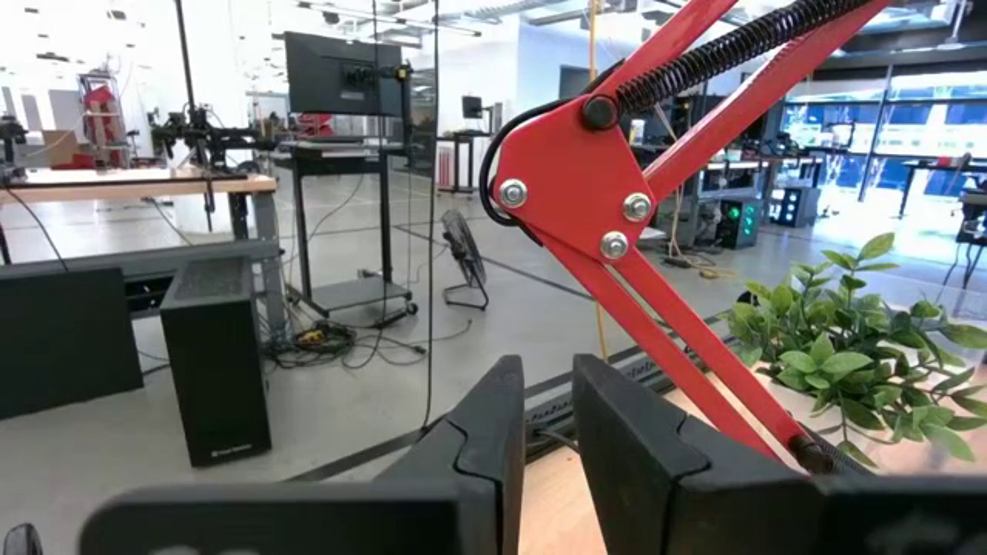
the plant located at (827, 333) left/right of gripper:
Right
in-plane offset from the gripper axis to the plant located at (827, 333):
Right by 21.8 cm; down by 9.5 cm
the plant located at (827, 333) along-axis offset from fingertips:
21.6 cm
